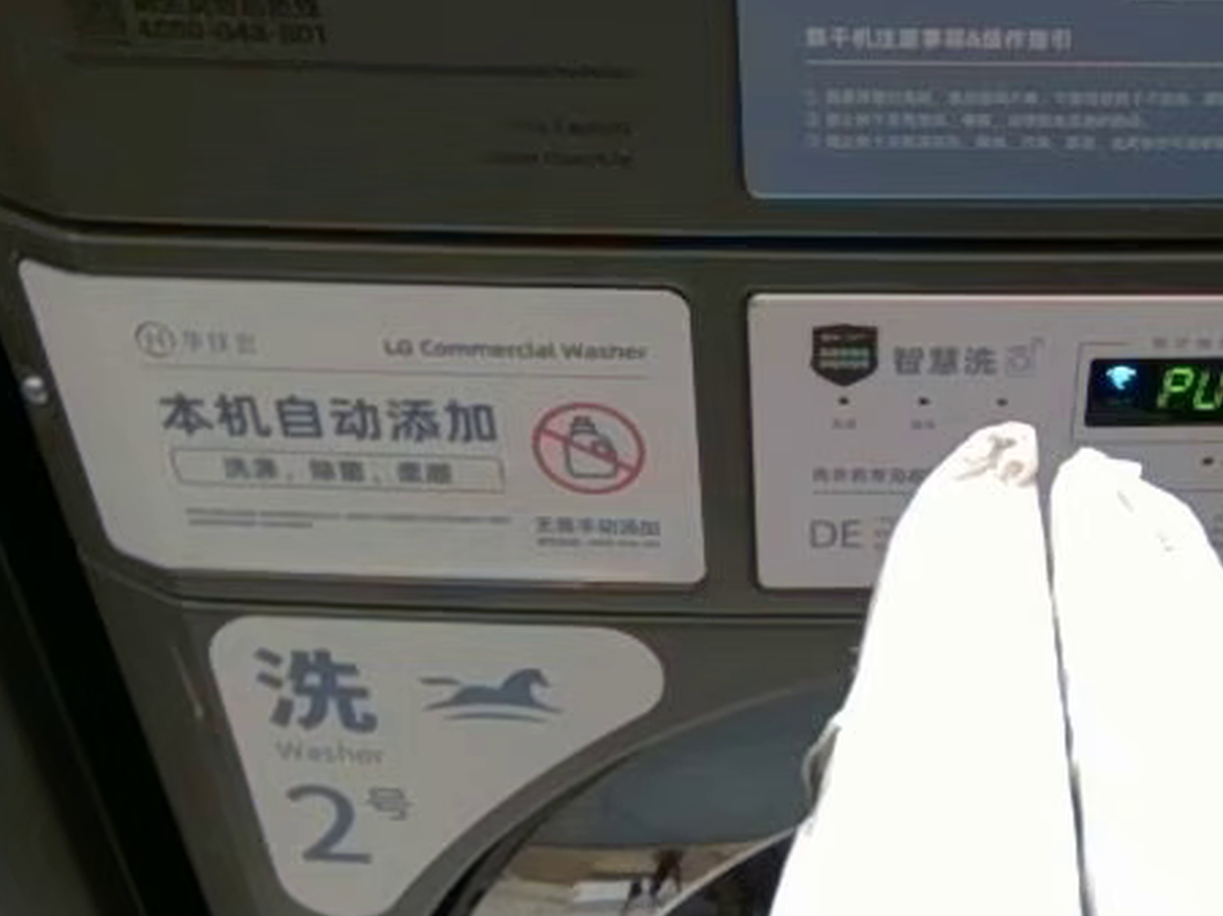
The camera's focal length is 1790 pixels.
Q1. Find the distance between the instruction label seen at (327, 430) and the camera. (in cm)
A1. 51.5 centimeters

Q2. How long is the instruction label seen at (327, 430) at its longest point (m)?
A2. 0.184 meters

